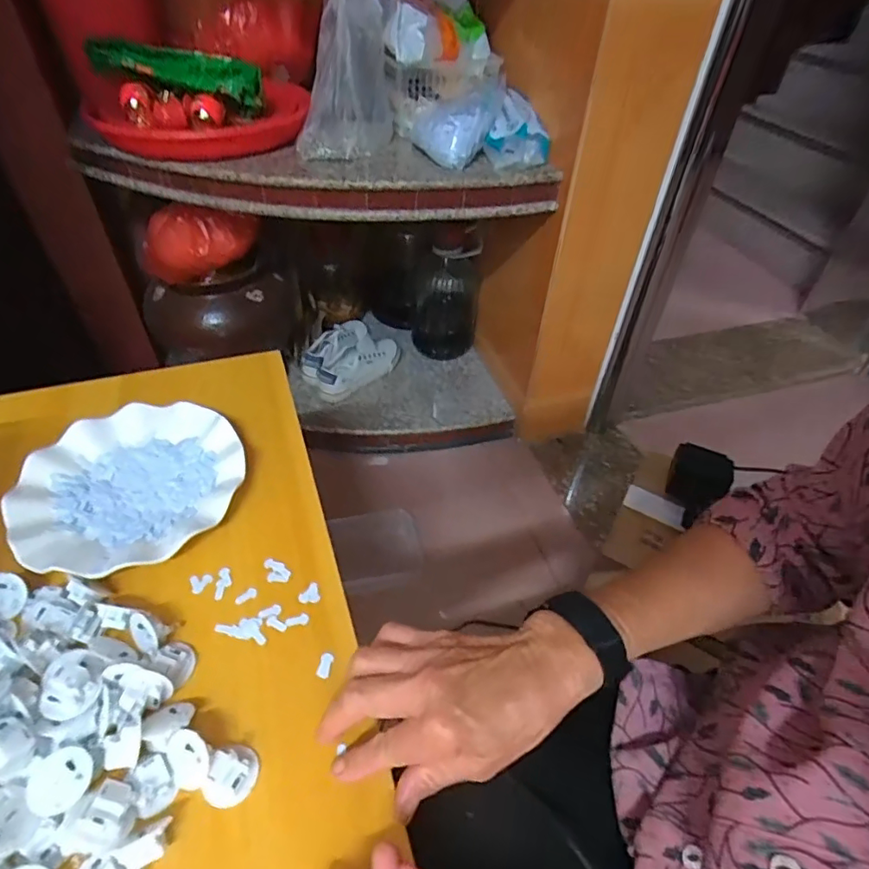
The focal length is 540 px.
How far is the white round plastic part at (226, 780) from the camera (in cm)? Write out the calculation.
Endpoints: (230, 744), (230, 808)
Physical span ~ 3.9 cm
Apparent span = 808 - 744 = 64 px
Distance from the camera = focal length * physical span / apparent span = 540 * 3.9 / 64 = 32.9 cm
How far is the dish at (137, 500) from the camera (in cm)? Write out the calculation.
Endpoints: (4, 528), (244, 450)
Physical span ~ 22.2 cm
Apparent span = sqrt((244 - 4)**2 + (528 - 450)**2) = 252 px
Distance from the camera = focal length * physical span / apparent span = 540 * 22.2 / 252 = 47.6 cm
